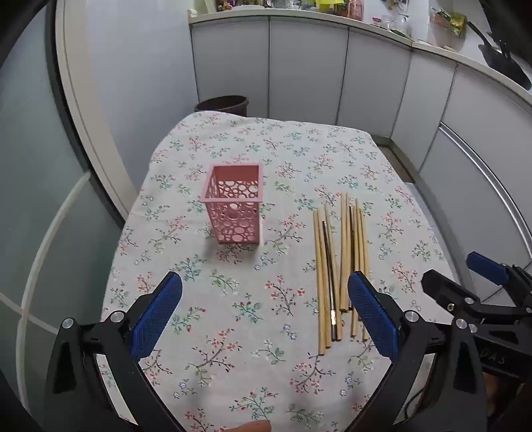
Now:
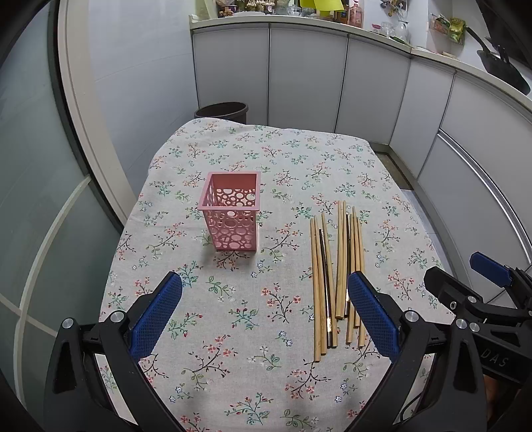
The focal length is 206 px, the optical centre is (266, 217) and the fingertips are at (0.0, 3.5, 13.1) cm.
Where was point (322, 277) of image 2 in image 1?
[326, 269]
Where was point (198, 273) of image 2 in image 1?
[200, 267]
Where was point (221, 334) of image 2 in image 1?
[225, 328]
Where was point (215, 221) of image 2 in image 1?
[218, 213]
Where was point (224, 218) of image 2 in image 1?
[227, 211]
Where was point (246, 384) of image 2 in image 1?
[251, 378]
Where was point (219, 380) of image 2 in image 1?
[223, 375]
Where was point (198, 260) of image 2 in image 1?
[200, 253]
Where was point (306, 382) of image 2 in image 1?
[311, 376]
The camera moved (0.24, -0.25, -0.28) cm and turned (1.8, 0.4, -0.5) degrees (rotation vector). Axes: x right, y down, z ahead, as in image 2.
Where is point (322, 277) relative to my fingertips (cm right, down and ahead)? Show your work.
In image 1: (326, 269)
Lens distortion: small
With the camera's turn undone = (326, 269) rotated by (-1.8, -0.4, 0.5) degrees = (324, 276)
Parallax in x = 324 - 322 = 2 px, too small to triangulate
Depth by eye ~ 28.3 cm
Right of the camera ~ 8.2 cm
Down from the camera ~ 8.7 cm
From the fingertips = (right, down, depth) - fingertips = (8.2, 8.7, 28.3) - (0.0, 3.5, 13.1) = (8.2, 5.2, 15.2) cm
If I closed now, would that point be between the fingertips? no
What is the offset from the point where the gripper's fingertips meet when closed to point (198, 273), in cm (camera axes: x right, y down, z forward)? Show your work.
In image 1: (200, 267)
Lens distortion: small
With the camera's turn undone = (200, 267) rotated by (-1.8, -0.4, 0.5) degrees = (197, 273)
Parallax in x = 197 - 198 = -1 px, too small to triangulate
Depth by eye ~ 29.0 cm
Right of the camera ~ -10.3 cm
Down from the camera ~ 8.5 cm
From the fingertips = (right, down, depth) - fingertips = (-10.3, 8.5, 29.0) - (0.0, 3.5, 13.1) = (-10.3, 5.0, 15.9) cm
If I closed now, would that point be between the fingertips? no
